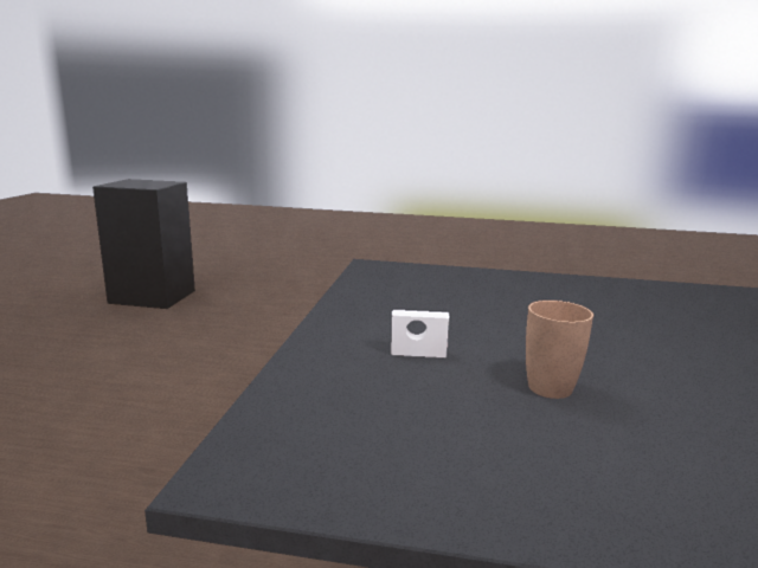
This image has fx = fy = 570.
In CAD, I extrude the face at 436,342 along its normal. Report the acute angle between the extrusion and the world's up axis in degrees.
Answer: 90
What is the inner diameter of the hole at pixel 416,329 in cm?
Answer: 3.3
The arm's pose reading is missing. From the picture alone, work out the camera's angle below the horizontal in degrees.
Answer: 18
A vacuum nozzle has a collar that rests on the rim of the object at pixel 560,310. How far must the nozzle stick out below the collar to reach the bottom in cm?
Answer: 11.0
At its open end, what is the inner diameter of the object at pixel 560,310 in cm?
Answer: 7.7
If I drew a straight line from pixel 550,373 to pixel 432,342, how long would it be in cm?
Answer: 18.8
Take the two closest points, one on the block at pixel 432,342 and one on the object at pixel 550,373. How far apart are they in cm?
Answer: 12.1
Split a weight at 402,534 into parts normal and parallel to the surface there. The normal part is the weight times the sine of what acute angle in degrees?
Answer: 90
